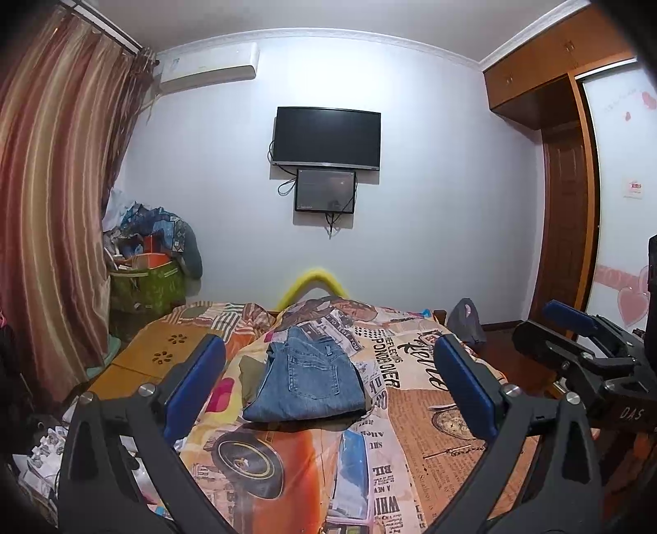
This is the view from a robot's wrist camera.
distance camera to the jeans located at (308, 382) (m): 0.5
the jeans located at (308, 382) / pixel (241, 207) distance (m): 1.4
pixel (440, 221) camera range (m): 1.7
pixel (159, 214)-to-pixel (233, 283) depth gap (m): 0.3
pixel (283, 262) distance from viewpoint (m): 1.7
distance camera to pixel (378, 98) (m): 1.5
